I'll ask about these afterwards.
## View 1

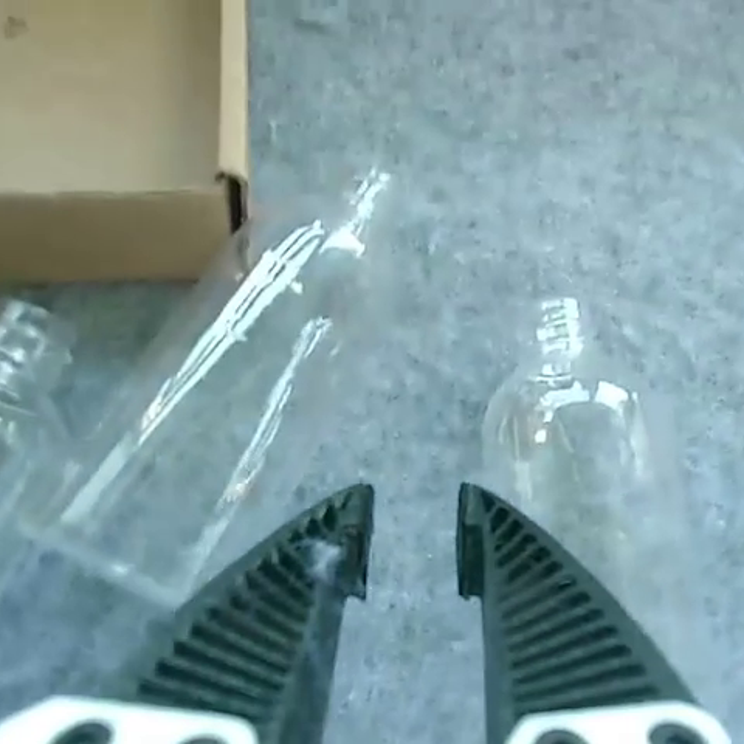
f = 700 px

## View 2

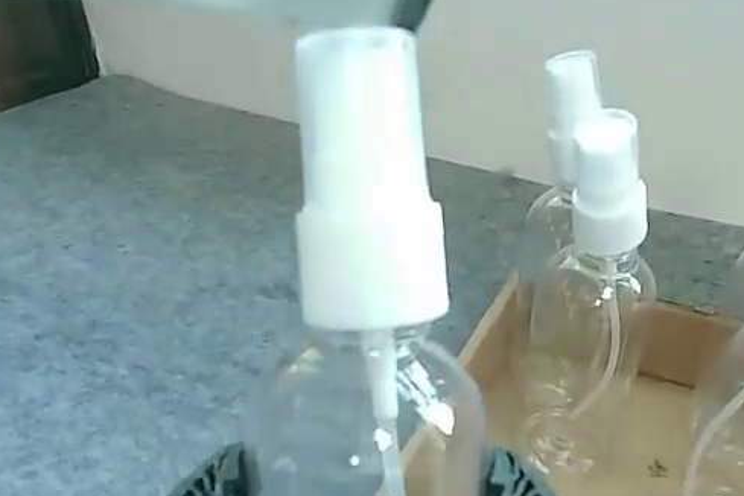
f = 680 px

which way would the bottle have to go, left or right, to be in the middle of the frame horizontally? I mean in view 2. left
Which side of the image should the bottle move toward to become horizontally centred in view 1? right
